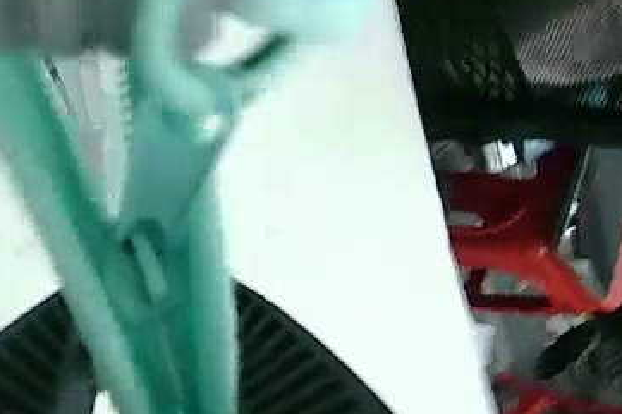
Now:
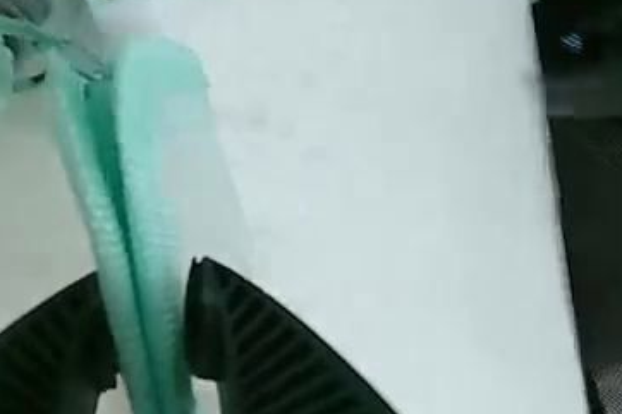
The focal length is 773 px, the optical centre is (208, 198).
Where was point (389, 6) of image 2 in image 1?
out of view
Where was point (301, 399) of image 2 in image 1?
on the gripper
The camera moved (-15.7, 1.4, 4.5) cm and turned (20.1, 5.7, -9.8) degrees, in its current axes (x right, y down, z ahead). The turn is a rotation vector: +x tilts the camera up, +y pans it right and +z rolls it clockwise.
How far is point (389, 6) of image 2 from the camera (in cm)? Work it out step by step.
Same point in image 1: out of view, so can't triangulate
Depth by eye ≈ 34.7 cm
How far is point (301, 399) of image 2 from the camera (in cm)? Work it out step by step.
Same point in image 1: it moves with the camera, so can't triangulate
Depth by eye ≈ 10.1 cm
